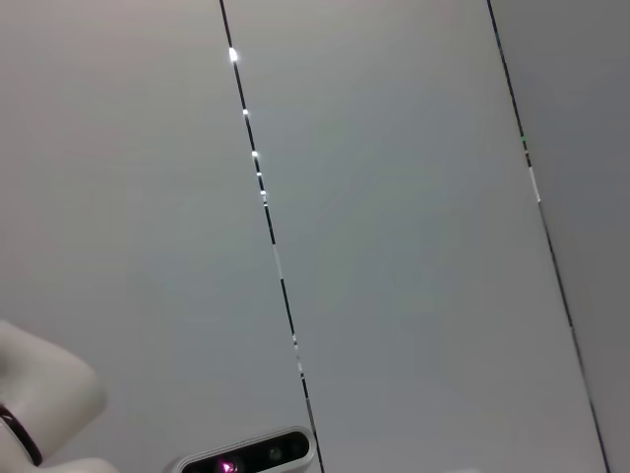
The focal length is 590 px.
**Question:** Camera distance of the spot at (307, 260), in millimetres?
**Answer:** 870 millimetres

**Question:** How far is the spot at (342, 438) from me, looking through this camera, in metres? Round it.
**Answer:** 0.86 metres

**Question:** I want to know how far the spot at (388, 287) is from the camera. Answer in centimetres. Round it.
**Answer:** 88 centimetres

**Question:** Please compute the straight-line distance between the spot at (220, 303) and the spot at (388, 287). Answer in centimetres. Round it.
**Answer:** 24 centimetres

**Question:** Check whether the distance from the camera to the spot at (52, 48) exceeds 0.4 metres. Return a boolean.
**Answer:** True

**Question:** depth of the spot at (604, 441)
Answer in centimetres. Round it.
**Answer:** 87 centimetres

